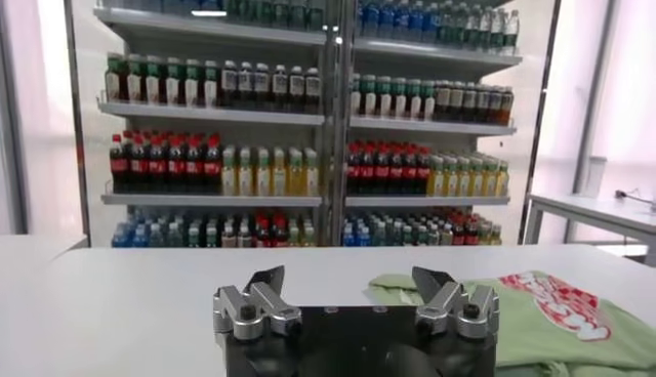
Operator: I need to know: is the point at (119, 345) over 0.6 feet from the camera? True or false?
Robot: True.
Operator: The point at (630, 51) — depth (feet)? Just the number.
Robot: 7.5
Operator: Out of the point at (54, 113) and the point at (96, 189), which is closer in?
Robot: point at (96, 189)
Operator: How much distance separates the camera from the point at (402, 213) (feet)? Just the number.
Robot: 6.0
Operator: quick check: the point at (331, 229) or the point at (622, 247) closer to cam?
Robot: point at (331, 229)
